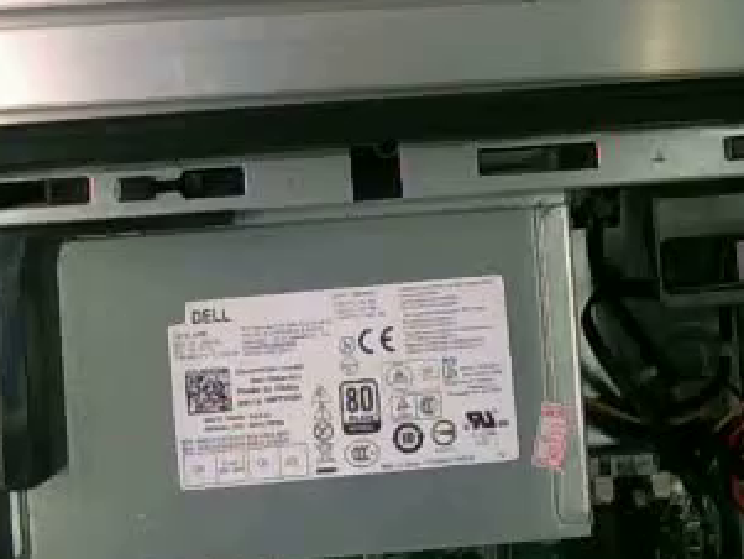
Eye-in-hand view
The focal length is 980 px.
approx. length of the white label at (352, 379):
7.7 cm
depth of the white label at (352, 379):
22.3 cm
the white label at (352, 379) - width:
4.2 cm
